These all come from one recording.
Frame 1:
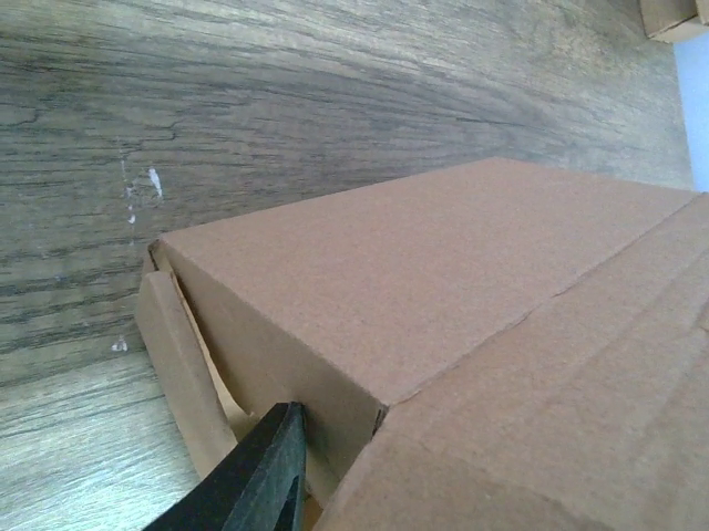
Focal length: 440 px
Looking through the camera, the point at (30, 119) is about 15 centimetres away.
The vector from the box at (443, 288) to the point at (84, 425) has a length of 13 centimetres.
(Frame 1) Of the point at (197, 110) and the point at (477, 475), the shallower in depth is the point at (477, 475).
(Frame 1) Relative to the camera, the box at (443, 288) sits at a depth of 10 centimetres.
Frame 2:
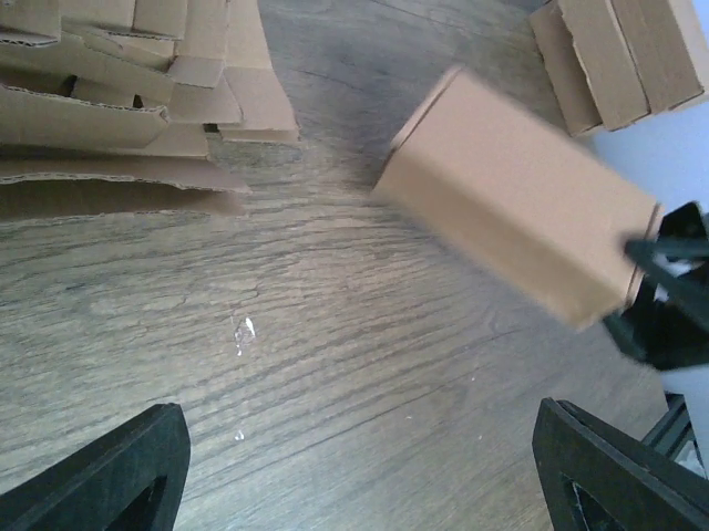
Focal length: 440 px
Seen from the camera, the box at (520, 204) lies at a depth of 27 centimetres.
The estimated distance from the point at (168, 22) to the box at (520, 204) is 23 centimetres.
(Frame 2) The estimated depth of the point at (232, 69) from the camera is 28 centimetres.
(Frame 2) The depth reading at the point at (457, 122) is 28 centimetres.
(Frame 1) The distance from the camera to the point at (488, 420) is 7 centimetres.
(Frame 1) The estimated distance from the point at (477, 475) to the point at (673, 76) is 64 centimetres.
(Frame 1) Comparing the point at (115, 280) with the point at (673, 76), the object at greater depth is the point at (673, 76).
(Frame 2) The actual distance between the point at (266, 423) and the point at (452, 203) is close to 18 centimetres.
